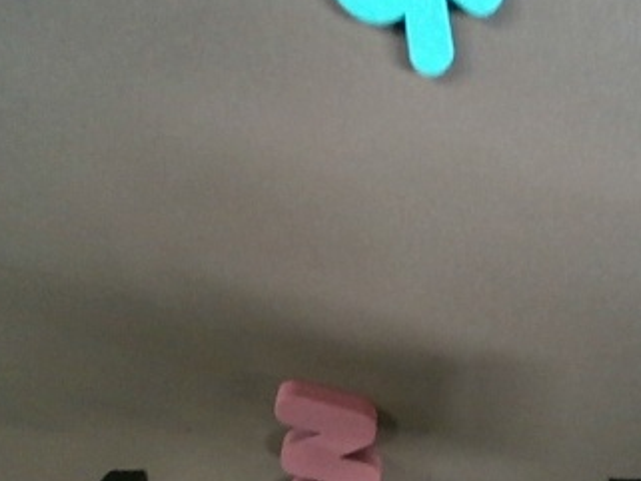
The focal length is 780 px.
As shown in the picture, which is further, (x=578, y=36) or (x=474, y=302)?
(x=474, y=302)

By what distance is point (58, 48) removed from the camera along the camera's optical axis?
0.173 m

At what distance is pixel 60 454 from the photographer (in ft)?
0.666

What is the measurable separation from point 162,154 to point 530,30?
0.086 m

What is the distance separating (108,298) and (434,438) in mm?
86

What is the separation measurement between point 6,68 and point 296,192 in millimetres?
67

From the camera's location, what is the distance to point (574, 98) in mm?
166

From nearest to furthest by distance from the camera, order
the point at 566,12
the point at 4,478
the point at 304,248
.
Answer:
the point at 566,12, the point at 304,248, the point at 4,478

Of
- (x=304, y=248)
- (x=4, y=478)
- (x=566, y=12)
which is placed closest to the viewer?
(x=566, y=12)

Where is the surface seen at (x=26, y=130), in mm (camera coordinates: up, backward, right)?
(24, -179, -64)

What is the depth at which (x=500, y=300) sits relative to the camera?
18.2 cm

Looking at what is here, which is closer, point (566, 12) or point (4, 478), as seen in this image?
point (566, 12)

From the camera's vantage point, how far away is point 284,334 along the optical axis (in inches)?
7.45

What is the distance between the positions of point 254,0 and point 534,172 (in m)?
0.072

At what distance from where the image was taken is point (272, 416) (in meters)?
0.196

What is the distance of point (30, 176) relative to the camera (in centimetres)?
18.2

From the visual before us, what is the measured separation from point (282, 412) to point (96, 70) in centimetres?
8.8

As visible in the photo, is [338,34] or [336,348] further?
[336,348]

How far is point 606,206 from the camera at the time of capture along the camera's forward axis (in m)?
0.173

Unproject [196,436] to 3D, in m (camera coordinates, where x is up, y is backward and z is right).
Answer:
(-0.048, -0.199, -0.030)

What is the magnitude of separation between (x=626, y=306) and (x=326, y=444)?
79 millimetres

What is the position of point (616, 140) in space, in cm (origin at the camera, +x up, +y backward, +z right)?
(2.3, -16.7, 6.7)

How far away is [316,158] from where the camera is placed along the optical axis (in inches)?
6.91
